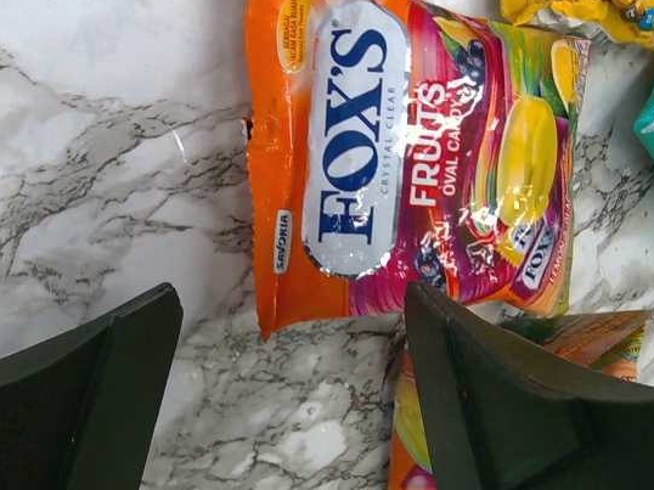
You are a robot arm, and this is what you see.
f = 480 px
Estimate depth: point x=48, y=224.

roughly 0.156 m

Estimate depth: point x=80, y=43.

roughly 0.152 m

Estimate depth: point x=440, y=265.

roughly 0.183 m

